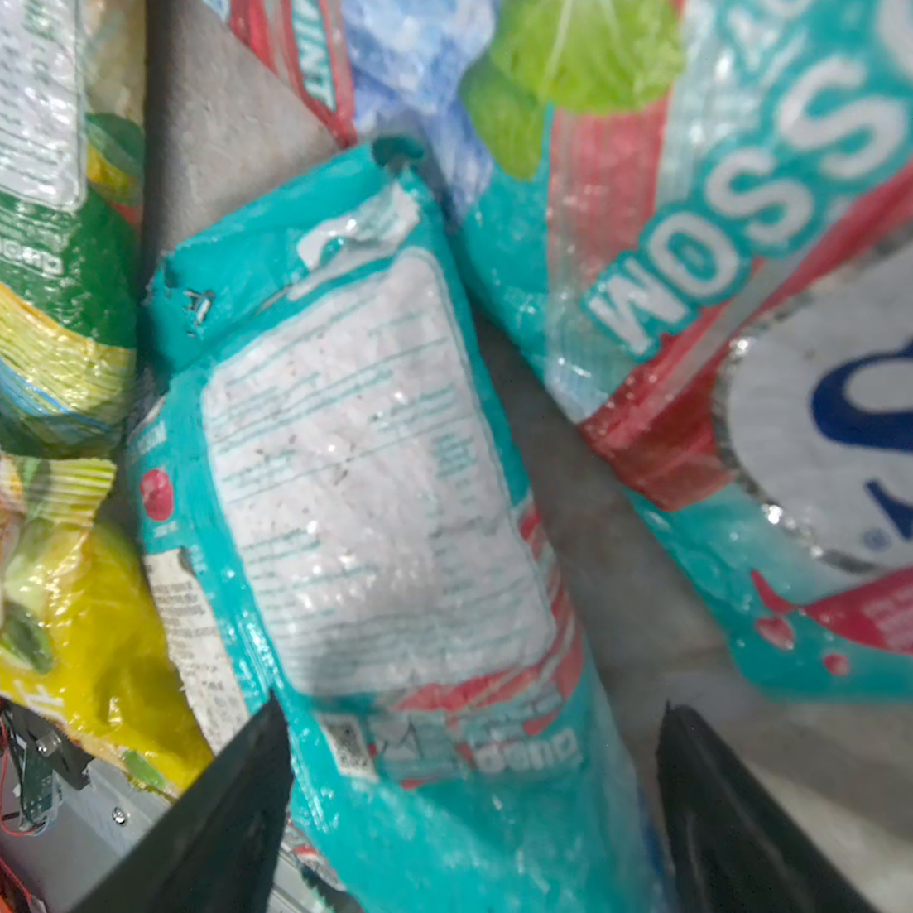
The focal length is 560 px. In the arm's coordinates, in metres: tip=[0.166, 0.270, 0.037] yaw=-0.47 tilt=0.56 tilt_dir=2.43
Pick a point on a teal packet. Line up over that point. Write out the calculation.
Teal packet: pixel (354, 576)
Going straight down, the gripper lands at: (469, 739)
Error right in the picture ≈ -0.016 m
Error up in the picture ≈ 0.029 m
Picture right, in the arm's axes = (cos(yaw), sin(yaw)) = (cos(-0.47), sin(-0.47)) = (0.892, -0.453)
Picture up, in the arm's axes = (-sin(yaw), cos(yaw)) = (0.453, 0.892)
Move = error right × picture right + error up × picture up = -0.016 × (0.892, -0.453) + 0.029 × (0.453, 0.892) = (-0.001, 0.033) m
Target = tip + move = (0.166, 0.270) + (-0.001, 0.033) = (0.165, 0.303) m
Length of the move = √((-0.001)² + 0.033²) = 0.033 m
Lined up before moving (within 0.02 m)? 0.033 ≥ 0.02, so no
